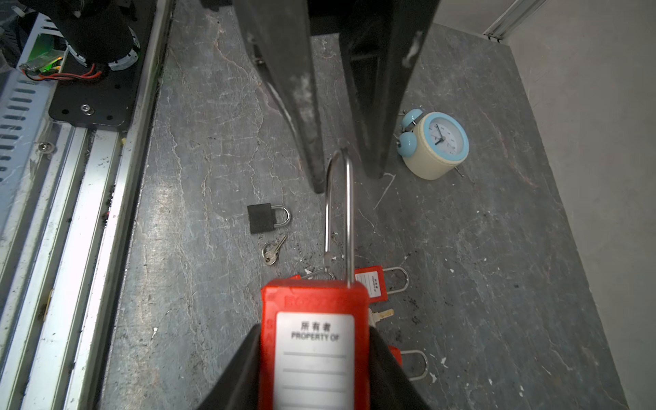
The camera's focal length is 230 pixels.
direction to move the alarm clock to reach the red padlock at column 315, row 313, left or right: left
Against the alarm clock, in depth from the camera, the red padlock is closer.
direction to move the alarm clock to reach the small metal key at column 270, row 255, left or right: left
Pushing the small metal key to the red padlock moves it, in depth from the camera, closer
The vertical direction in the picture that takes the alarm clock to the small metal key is down.
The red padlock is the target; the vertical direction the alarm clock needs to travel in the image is down.
